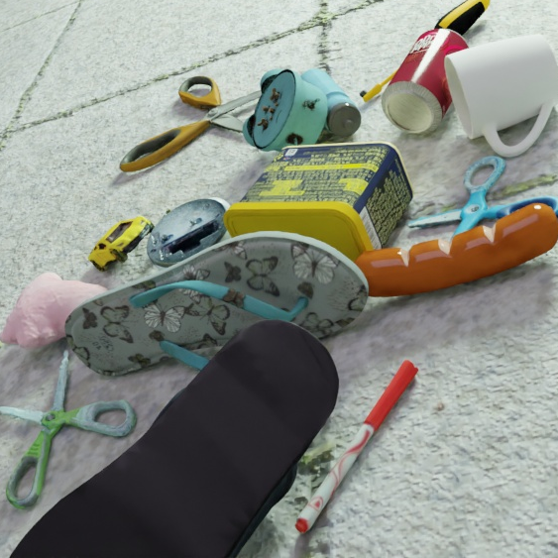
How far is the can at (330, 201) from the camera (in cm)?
79.9
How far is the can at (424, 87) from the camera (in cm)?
91.5
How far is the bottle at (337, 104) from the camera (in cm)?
98.1
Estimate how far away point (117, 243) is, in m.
0.889
